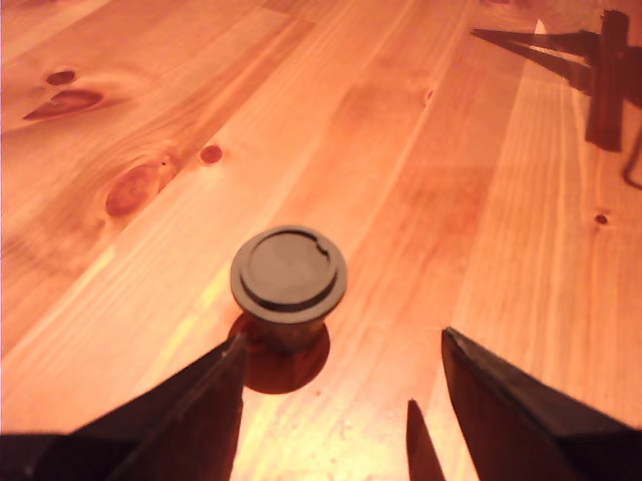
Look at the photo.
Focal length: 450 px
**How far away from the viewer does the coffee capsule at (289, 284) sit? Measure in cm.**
Around 13.3 cm.

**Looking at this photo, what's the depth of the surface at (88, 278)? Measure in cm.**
Close to 17.6 cm.

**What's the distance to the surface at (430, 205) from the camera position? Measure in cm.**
I'd estimate 21.1 cm.

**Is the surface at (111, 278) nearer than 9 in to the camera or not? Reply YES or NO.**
YES

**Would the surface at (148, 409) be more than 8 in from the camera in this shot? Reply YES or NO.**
NO

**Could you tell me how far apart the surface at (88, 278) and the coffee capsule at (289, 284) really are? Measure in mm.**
91 mm or so.

